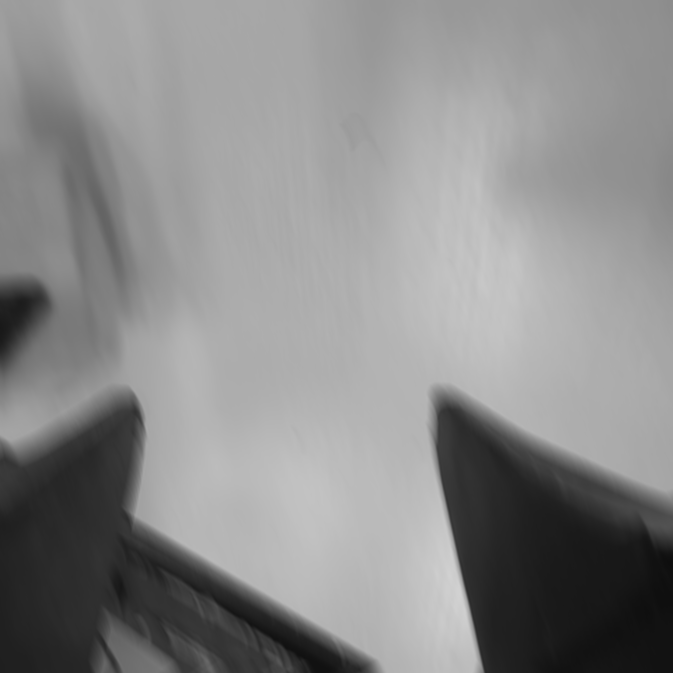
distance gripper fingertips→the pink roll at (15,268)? I estimate 203 mm.
